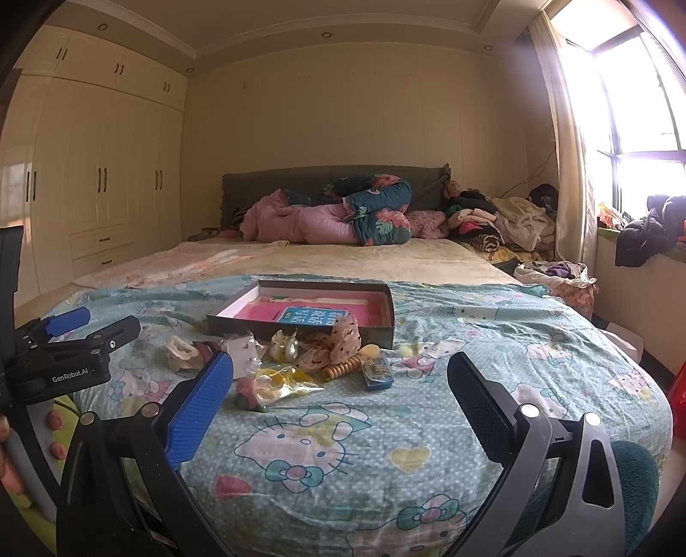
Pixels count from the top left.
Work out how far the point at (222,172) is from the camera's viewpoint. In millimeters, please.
about 2515 mm

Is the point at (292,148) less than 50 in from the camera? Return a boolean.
false

